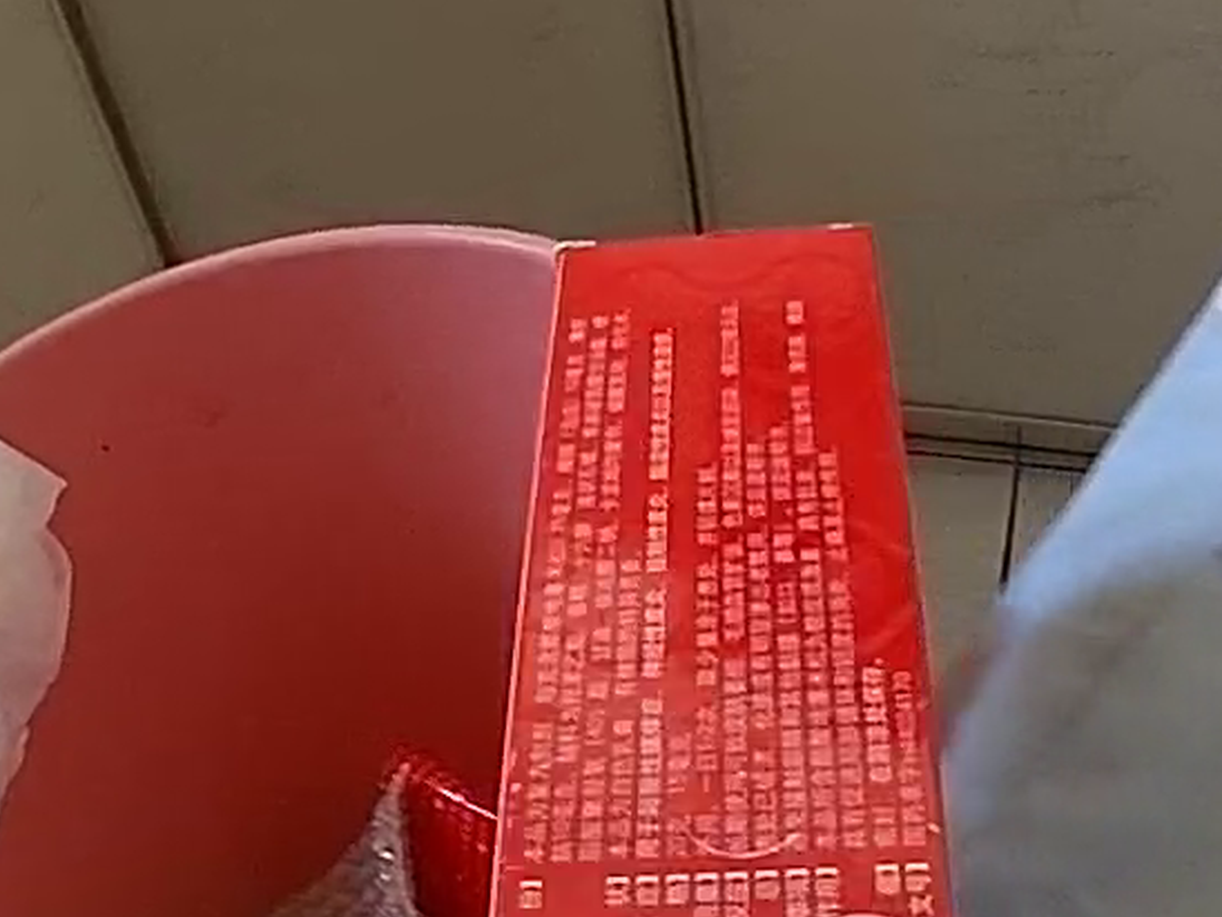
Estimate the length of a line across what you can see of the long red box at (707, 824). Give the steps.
Physical size ≈ 3.9 cm
Opposite edges: (496, 824), (939, 824)
Apparent size = 939 - 496 = 443 px
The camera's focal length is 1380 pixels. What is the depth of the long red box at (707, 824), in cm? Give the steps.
Depth = focal length × physical size / apparent size = 1380 × 3.9 / 443 = 12.1 cm
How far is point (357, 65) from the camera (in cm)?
71.9
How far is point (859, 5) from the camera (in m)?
0.628
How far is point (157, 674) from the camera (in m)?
0.328
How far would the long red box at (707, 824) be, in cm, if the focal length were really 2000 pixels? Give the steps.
Depth = focal length × physical size / apparent size = 2000 × 3.9 / 443 = 17.6 cm
